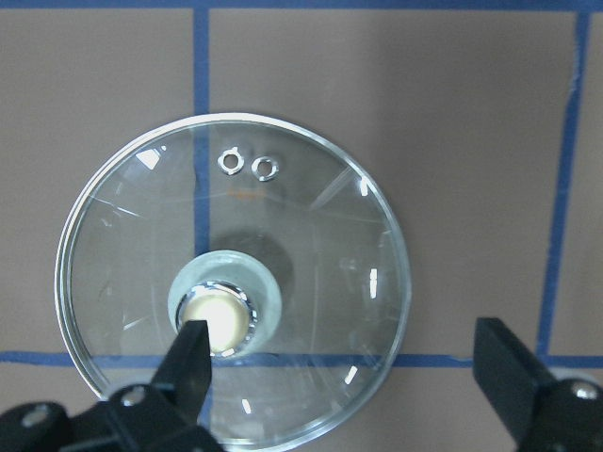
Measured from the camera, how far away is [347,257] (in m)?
0.302

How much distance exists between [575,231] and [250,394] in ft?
0.832

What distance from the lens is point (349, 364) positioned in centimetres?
30.9

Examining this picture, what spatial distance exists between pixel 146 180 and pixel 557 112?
0.281 m

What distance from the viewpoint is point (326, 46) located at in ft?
0.953

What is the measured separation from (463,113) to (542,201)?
0.267 ft

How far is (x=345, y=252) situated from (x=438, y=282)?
7.1 centimetres

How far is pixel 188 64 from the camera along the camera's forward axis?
0.955ft

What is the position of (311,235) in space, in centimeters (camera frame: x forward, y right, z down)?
(30.0, 0.4, 0.7)

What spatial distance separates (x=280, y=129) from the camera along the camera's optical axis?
0.293 meters

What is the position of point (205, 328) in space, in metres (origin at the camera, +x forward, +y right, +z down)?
(0.142, -0.033, 0.034)

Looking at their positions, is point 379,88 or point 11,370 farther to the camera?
point 11,370

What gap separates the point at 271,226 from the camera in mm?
299

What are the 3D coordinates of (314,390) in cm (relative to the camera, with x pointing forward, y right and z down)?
(31.1, 0.6, 11.8)

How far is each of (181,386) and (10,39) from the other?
0.954 ft

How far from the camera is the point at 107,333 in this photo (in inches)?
12.02

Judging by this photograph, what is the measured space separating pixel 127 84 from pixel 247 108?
83 millimetres

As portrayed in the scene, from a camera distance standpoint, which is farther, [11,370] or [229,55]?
[11,370]

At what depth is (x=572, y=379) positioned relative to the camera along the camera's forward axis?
10.5cm

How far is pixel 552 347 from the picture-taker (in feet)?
1.006
